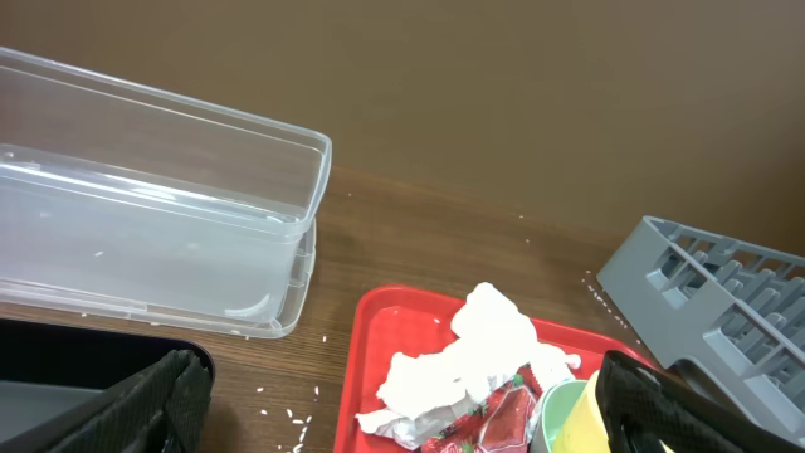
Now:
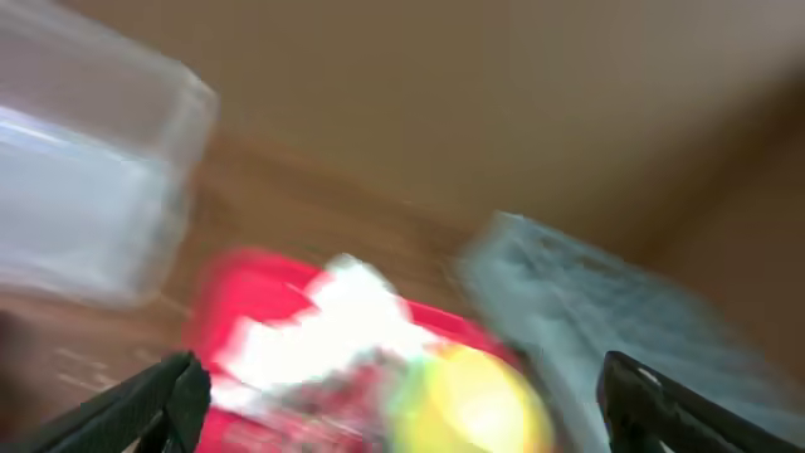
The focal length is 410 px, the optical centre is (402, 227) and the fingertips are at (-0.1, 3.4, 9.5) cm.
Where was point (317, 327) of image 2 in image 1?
[457, 353]
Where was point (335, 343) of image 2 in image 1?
[475, 366]
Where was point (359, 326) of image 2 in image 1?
[497, 348]
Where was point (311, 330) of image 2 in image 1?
[451, 357]
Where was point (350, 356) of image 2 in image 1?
[491, 380]
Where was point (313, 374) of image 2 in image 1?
[458, 400]
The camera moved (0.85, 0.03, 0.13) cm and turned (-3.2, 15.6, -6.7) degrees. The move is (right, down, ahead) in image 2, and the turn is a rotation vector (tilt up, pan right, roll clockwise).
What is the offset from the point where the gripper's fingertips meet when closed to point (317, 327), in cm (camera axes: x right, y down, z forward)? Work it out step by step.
In image 1: (457, 353)
Lens distortion: small, but there's too little parallax to triangulate reliably
Estimated depth ~ 31.9 cm
Right of the camera = (x - centre x) * depth / focal length = (317 - 402) * 31.9 / 410 = -6.6 cm
Down from the camera = (y - centre y) * depth / focal length = (327 - 227) * 31.9 / 410 = 7.8 cm
From the fingertips = (right, down, depth) - fingertips = (-6.6, 7.8, 31.9) - (-0.1, 3.4, 9.5) = (-6.5, 4.4, 22.4) cm
Between the fingers? no
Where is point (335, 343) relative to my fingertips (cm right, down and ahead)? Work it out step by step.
In image 1: (475, 366)
Lens distortion: small, but there's too little parallax to triangulate reliably
Estimated depth ~ 30.1 cm
Right of the camera = (x - centre x) * depth / focal length = (335 - 402) * 30.1 / 410 = -4.9 cm
Down from the camera = (y - centre y) * depth / focal length = (343 - 227) * 30.1 / 410 = 8.5 cm
From the fingertips = (right, down, depth) - fingertips = (-4.9, 8.5, 30.1) - (-0.1, 3.4, 9.5) = (-4.8, 5.1, 20.6) cm
Between the fingers? no
